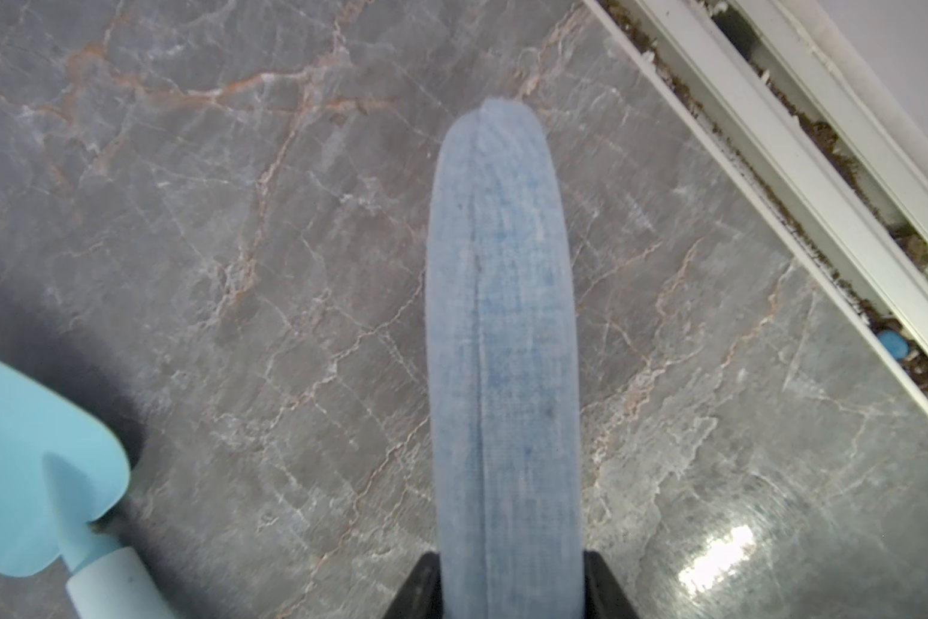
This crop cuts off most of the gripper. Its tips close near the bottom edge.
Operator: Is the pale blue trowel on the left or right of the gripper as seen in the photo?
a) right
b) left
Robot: b
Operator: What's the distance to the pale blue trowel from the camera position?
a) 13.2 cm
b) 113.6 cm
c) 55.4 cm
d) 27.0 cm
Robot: a
